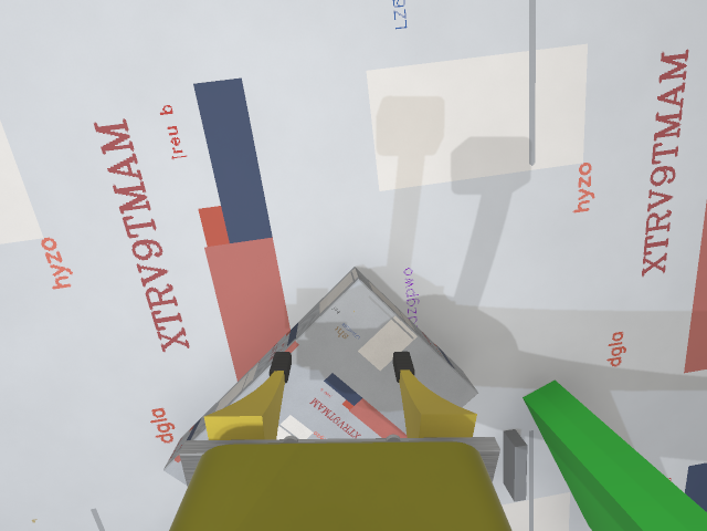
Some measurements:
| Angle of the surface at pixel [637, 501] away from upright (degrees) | 0 deg |
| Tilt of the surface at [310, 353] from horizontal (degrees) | 0 deg |
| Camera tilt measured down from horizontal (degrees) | 75 deg |
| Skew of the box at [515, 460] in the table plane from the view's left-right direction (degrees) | 84 deg |
